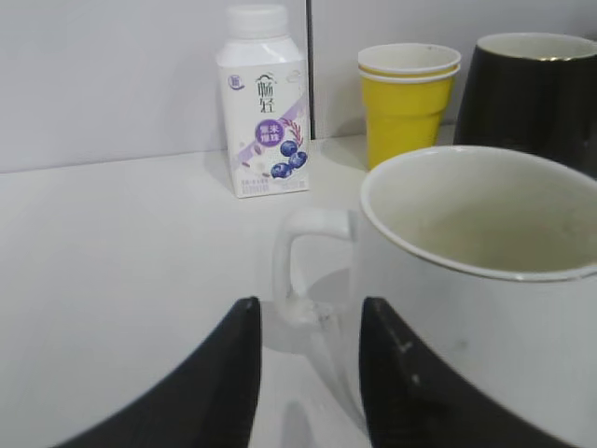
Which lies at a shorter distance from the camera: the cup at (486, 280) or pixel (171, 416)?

Pixel (171, 416) is nearer.

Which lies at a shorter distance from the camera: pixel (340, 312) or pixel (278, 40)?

Pixel (340, 312) is nearer.

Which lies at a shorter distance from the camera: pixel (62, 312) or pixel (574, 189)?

Pixel (574, 189) is nearer.

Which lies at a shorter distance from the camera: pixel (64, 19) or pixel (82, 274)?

Pixel (82, 274) is nearer.

